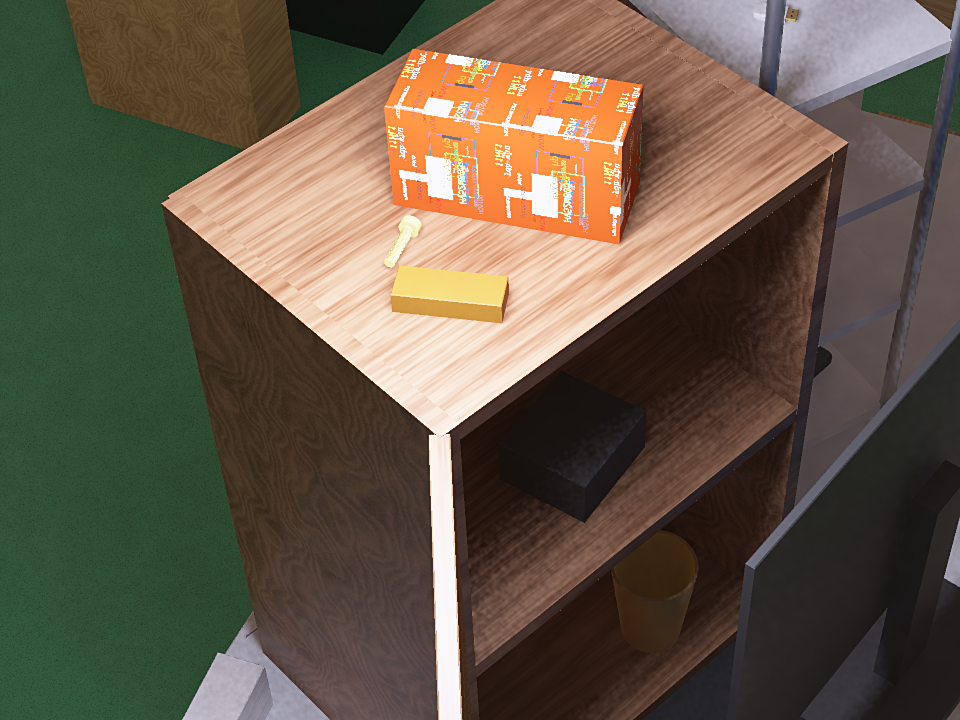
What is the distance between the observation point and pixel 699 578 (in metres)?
1.844

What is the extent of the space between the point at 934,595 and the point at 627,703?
0.302 m

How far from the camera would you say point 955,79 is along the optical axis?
64.90 inches

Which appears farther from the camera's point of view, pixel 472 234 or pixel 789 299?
pixel 789 299

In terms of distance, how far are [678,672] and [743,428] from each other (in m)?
0.304

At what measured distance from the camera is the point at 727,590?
1.834 metres

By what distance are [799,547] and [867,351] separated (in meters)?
0.729

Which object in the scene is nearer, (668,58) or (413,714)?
(668,58)

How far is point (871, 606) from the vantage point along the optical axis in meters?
1.646

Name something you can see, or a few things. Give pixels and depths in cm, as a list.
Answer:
- cup (655, 579): 179.8 cm
- block (450, 294): 127.5 cm

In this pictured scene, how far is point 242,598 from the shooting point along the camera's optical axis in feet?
9.455

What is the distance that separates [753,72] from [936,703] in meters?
0.620

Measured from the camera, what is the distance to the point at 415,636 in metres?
1.459

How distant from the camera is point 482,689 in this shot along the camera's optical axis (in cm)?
176.9

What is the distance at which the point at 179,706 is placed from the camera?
2.757 metres

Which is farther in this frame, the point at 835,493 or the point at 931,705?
the point at 931,705

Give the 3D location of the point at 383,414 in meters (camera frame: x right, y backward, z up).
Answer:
(-0.066, -1.266, -0.037)

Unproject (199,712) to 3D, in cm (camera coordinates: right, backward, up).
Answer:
(-25.7, -170.5, -32.3)
